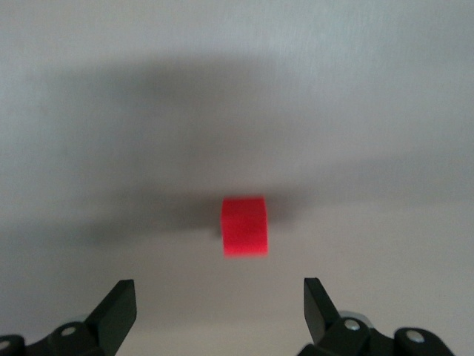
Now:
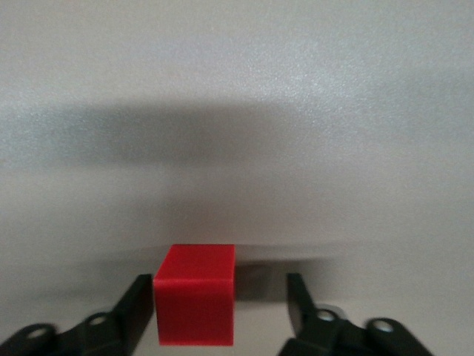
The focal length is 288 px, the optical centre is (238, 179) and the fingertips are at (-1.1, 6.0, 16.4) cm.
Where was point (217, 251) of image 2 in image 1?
[254, 206]
